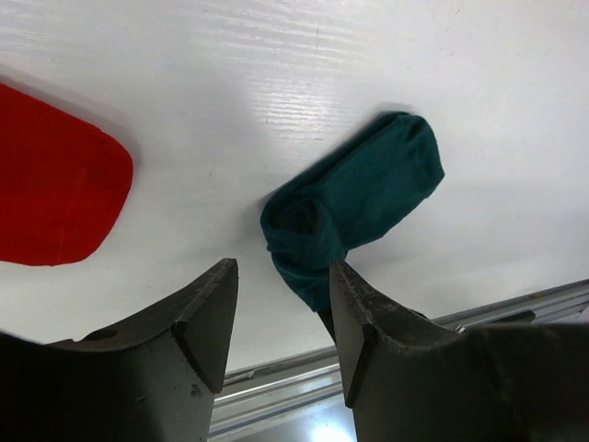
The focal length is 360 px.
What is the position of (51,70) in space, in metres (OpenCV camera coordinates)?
(-0.095, -0.060, 0.138)

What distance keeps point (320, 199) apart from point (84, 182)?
0.409ft

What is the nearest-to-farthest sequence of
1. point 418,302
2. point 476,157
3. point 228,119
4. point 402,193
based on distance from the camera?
point 228,119 → point 402,193 → point 476,157 → point 418,302

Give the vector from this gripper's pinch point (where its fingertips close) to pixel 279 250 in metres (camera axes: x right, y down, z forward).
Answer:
(-0.005, -0.002, 0.067)

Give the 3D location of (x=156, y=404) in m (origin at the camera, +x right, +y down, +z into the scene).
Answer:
(-0.026, 0.033, 0.067)

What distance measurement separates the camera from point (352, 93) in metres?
0.199

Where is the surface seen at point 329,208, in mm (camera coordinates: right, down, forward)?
(21, -11, 228)

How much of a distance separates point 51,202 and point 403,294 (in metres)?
0.304

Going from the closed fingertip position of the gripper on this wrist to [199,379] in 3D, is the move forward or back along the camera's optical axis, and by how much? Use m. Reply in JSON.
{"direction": "back", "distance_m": 0.055}

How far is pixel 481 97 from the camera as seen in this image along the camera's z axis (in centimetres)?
24.2

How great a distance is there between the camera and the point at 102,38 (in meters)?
0.138

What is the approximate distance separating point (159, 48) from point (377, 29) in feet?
0.354

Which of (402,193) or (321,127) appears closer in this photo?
(321,127)

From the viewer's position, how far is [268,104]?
183 millimetres

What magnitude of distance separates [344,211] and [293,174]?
46mm

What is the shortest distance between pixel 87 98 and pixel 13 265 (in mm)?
95

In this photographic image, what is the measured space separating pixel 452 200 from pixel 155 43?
247 millimetres

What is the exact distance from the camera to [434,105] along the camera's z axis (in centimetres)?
22.9

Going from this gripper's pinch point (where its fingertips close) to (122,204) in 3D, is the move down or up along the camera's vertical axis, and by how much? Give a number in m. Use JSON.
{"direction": "up", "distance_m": 0.026}

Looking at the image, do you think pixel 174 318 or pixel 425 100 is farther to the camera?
pixel 425 100

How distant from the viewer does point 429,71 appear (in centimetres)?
21.2

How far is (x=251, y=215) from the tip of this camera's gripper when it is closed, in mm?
77

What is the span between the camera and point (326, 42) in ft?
0.578

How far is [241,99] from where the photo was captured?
0.176m

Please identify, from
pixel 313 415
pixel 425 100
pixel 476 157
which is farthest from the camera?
pixel 313 415

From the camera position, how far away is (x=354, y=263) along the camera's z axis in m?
0.293

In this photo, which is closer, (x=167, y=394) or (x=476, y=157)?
(x=167, y=394)
